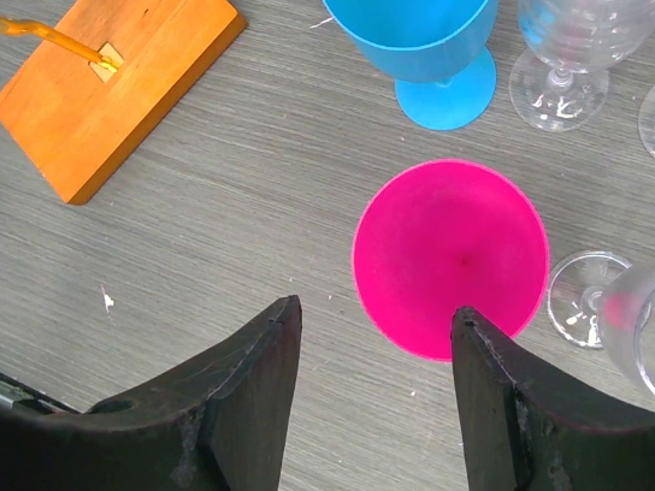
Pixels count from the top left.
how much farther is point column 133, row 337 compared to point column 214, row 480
About 37.5 centimeters.
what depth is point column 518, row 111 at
That's 36.2 centimeters.
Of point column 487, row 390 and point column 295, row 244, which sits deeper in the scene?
Point column 295, row 244 is the more distant one.
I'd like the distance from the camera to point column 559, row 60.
I'd say 24.5 centimeters.
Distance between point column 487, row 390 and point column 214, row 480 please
Looks like 4.9 centimeters.
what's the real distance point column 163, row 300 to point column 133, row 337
Somewhere around 4.2 centimeters.
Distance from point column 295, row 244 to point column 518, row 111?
It comes to 19.3 centimeters.
